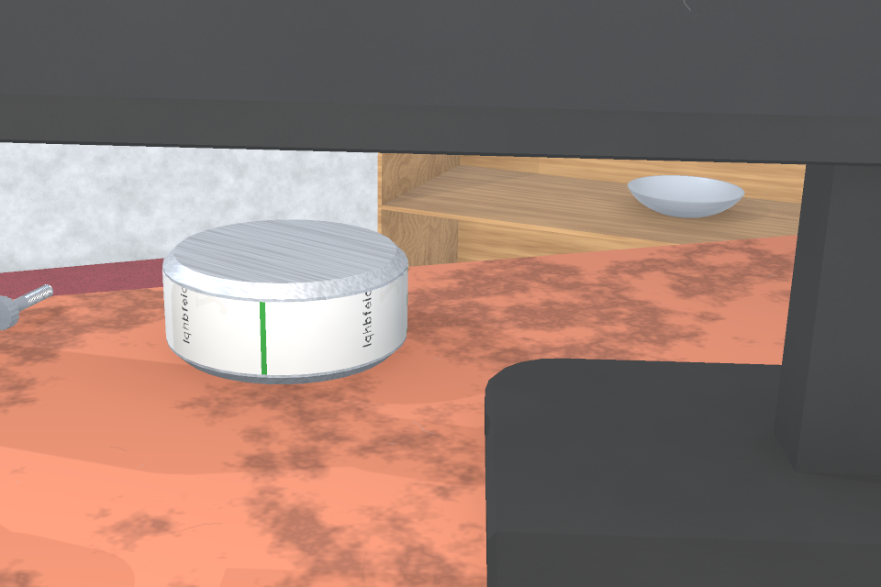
| distance camera to the bolt at x=20, y=304 | 444 mm |
| the surface at x=641, y=208–the can at x=285, y=301 distance | 1238 mm |
| the surface at x=495, y=14 range from camera | 277 mm |
| real distance the surface at x=616, y=193 to the bolt at x=20, y=304 | 1274 mm |
| distance from camera to the can at x=285, y=301 | 384 mm |
| d(the surface at x=495, y=14, the surface at x=806, y=46) | 72 mm |
| the surface at x=349, y=83 distance from viewpoint | 283 mm |
| the surface at x=641, y=208 camera distance | 1576 mm |
